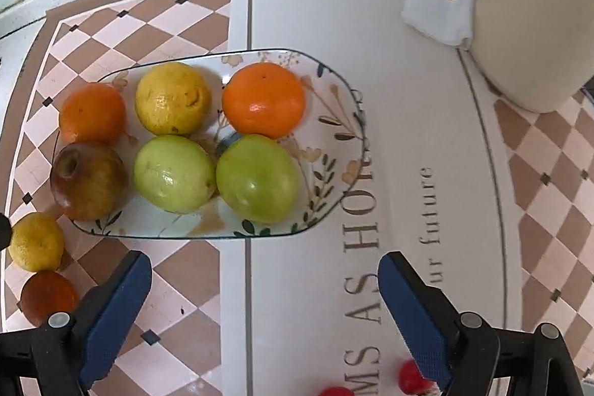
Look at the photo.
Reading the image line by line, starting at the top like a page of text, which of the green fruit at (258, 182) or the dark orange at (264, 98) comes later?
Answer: The green fruit
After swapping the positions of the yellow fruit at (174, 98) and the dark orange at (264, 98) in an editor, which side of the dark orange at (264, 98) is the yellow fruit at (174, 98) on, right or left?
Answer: Right
